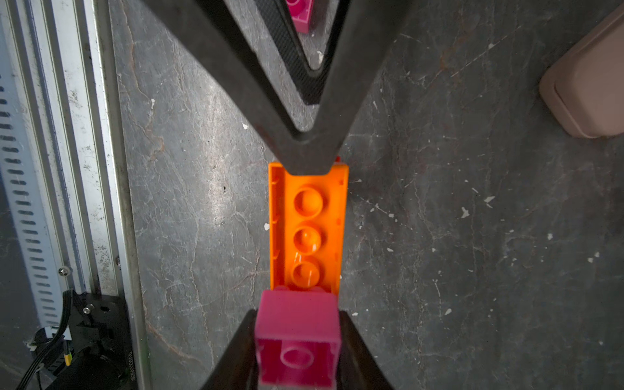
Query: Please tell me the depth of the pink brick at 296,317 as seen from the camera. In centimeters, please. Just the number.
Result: 8.2
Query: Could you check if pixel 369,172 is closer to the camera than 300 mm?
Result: yes
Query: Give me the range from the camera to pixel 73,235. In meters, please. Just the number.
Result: 0.248
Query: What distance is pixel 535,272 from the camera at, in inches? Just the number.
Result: 9.0
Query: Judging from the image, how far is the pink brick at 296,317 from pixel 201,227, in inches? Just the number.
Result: 7.4
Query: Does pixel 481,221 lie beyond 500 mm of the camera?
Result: no
